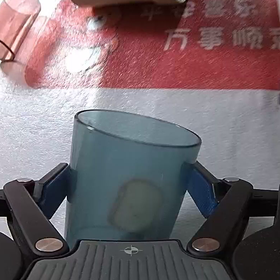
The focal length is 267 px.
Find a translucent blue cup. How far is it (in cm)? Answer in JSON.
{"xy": [130, 172], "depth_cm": 10.4}
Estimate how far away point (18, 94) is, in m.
0.30
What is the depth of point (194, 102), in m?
0.22
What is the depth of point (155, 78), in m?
0.24
